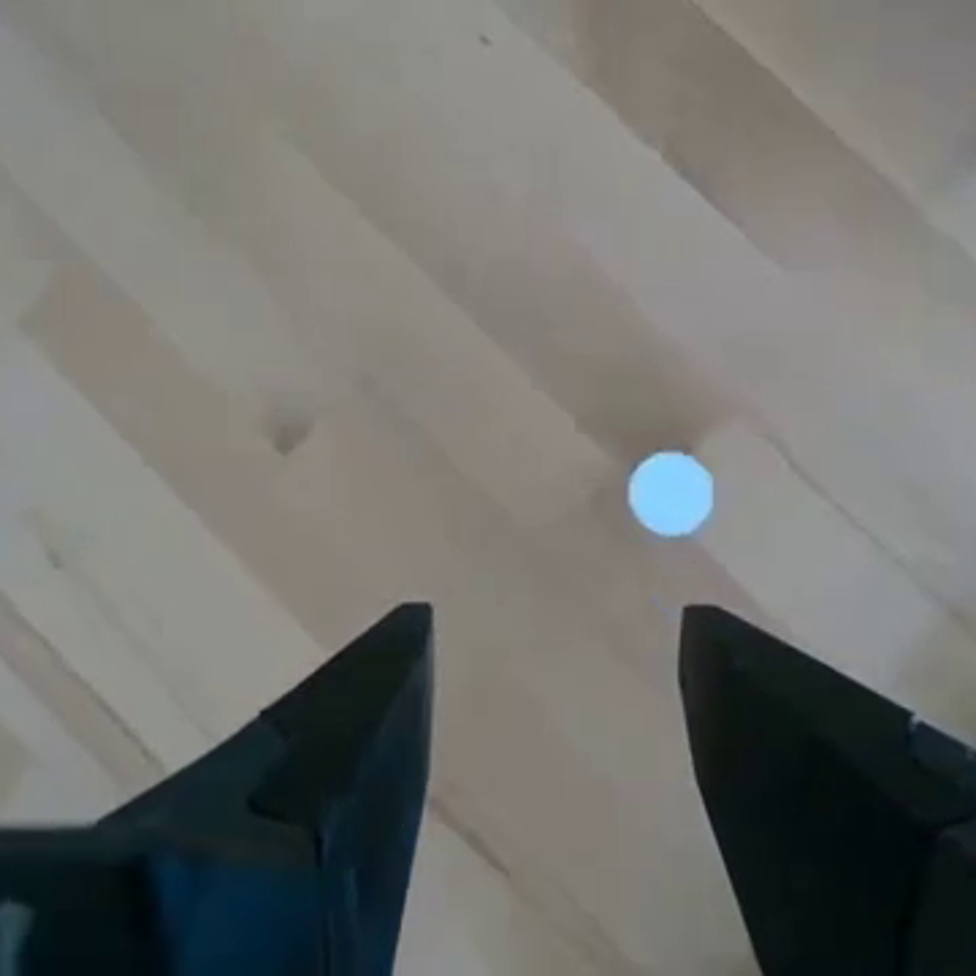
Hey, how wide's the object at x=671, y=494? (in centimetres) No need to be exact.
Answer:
3
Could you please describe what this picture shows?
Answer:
Two dark gripper fingers reach in from the bottom over a light wooden surface with diagonal planks, where a small pale blue circle stands out.
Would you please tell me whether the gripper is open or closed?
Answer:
The gripper is open.
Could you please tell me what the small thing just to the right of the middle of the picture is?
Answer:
It is a plain, pale blue, round shape that looks like a disc.
